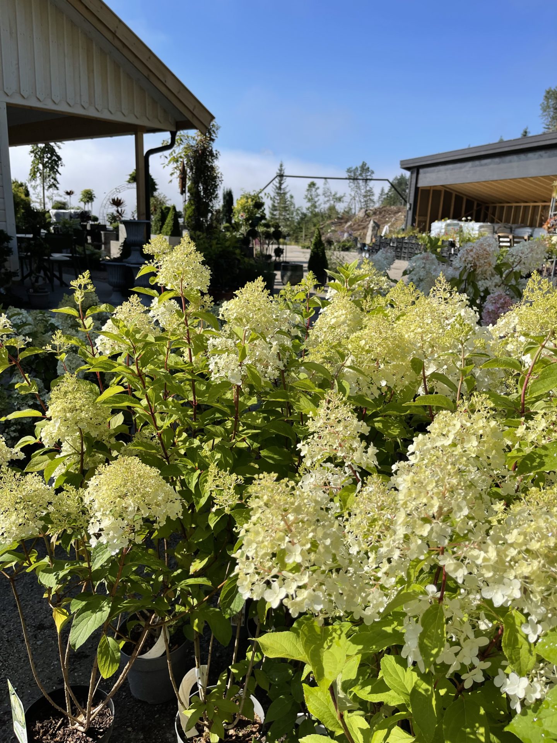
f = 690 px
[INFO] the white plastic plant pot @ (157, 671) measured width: 22 centimetres
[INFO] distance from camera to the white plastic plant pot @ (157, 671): 200 centimetres
